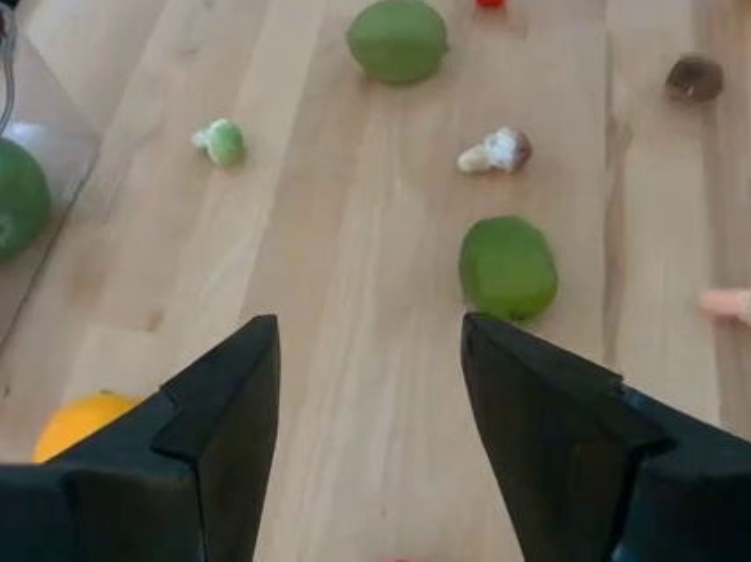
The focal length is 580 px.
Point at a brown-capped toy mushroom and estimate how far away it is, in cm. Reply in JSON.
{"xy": [694, 80], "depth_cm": 30.9}
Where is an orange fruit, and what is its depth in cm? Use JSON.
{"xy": [86, 413], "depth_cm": 27.6}
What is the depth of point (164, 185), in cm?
38.5
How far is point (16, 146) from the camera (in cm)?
35.7
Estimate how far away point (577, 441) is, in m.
0.066
